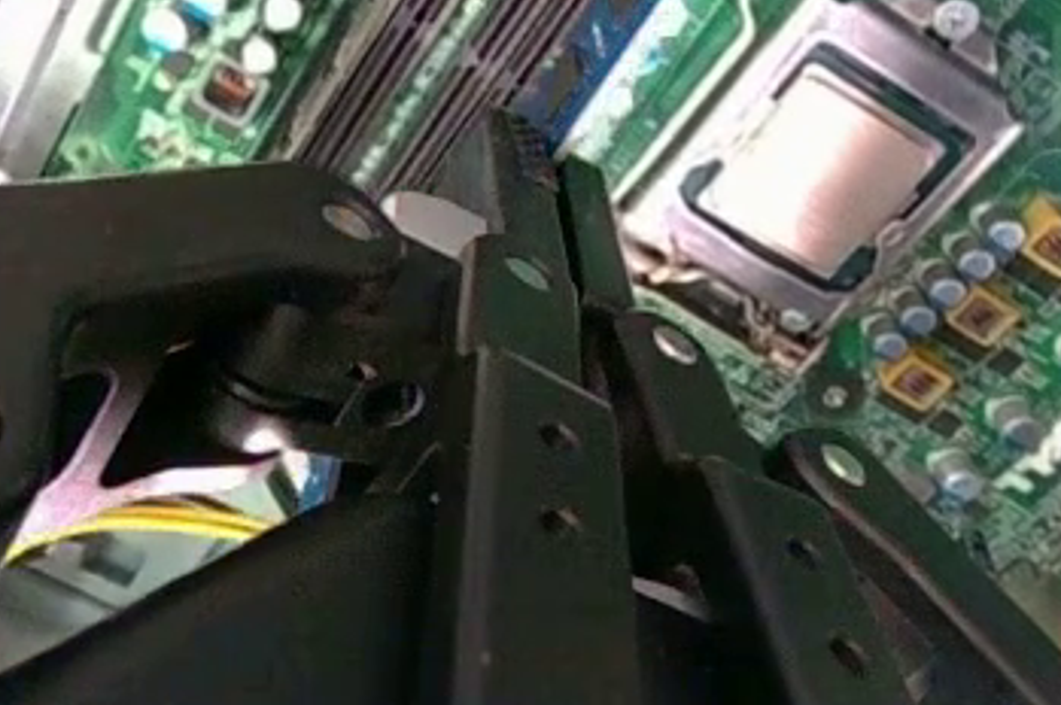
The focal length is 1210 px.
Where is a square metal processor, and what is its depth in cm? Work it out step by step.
Pixel: (825, 168)
Endpoints: (768, 249), (874, 97)
Size in pixels = √((874 − 768)² + (249 − 97)²) = 185 px
Real size ≈ 3.3 cm
Depth = focal length × real size ÷ size in pixels = 1210 × 3.3 ÷ 185 = 21.6 cm
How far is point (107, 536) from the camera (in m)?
0.29
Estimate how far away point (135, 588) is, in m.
0.30
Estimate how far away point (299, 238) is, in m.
0.11
